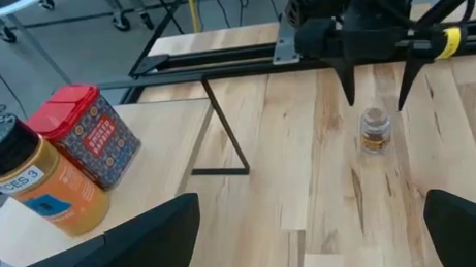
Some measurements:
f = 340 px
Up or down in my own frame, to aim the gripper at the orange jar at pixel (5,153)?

down

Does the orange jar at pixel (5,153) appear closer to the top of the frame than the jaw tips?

yes

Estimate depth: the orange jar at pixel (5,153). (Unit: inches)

8.9

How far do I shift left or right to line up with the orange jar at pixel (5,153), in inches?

left: 7.9

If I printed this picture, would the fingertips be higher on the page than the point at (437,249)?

yes

